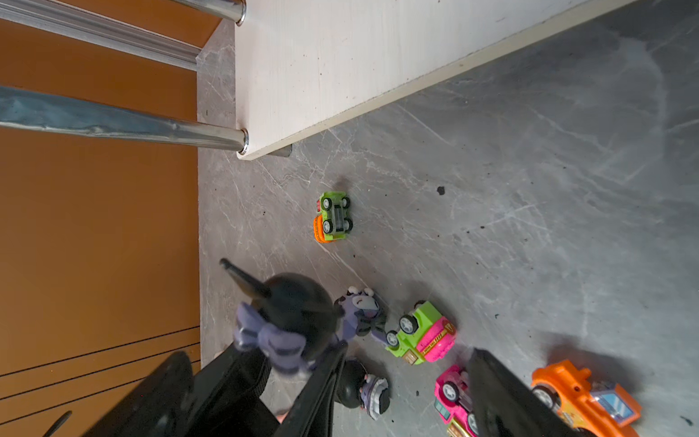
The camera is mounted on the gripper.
[request] For this photo, is the spot at [212, 61] or the spot at [309, 216] closer to the camera? Use a full sentence.
[reply] Of the spot at [212, 61] and the spot at [309, 216], the shallower in depth is the spot at [309, 216].
[request] I need to know which is nearer the camera, the spot at [351, 228] or the spot at [448, 61]. Use a full sentence.
[reply] Of the spot at [448, 61] and the spot at [351, 228], the one nearer the lens is the spot at [448, 61].
[request] farther from camera: the spot at [194, 67] or the spot at [8, 11]? Use a full sentence.
[reply] For the spot at [194, 67] versus the spot at [8, 11], the deeper object is the spot at [194, 67].
[request] The spot at [481, 426] is how far from the camera? Use a full sentence.
[reply] The estimated depth of the spot at [481, 426] from the camera is 0.095 m.
